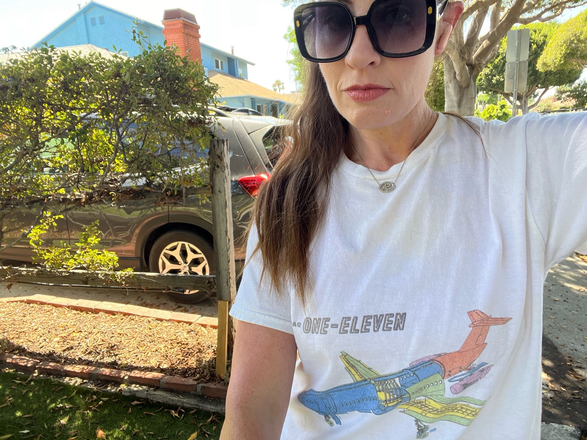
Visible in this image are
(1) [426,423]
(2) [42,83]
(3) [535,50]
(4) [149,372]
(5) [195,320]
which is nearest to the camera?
(1) [426,423]

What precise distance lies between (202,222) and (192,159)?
135 centimetres

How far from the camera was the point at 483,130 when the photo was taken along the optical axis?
45.0 inches

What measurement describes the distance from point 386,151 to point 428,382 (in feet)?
2.15

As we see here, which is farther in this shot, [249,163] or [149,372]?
[249,163]

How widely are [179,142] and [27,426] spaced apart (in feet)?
7.43

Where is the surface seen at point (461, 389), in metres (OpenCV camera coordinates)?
(0.42, 0.43, 1.02)

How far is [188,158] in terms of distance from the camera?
3.04 m

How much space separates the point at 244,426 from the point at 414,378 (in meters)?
0.49

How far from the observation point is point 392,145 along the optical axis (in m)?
1.22

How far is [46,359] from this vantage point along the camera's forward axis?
11.7 feet

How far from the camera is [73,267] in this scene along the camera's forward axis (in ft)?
11.6

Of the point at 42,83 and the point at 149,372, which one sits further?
the point at 149,372

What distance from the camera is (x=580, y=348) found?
3598 millimetres

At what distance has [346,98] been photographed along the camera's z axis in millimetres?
1098

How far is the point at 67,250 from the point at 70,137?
3.67 ft

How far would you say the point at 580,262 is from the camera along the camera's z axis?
19.6ft

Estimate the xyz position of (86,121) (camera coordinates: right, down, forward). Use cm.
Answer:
(-152, -73, 297)

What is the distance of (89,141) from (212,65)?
29.6 meters

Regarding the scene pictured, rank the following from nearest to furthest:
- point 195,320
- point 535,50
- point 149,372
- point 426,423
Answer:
point 426,423 < point 149,372 < point 195,320 < point 535,50

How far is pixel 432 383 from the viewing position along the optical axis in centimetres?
102

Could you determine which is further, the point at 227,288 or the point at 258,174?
the point at 258,174

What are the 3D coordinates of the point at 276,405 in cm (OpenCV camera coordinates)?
(-5, 54, 118)
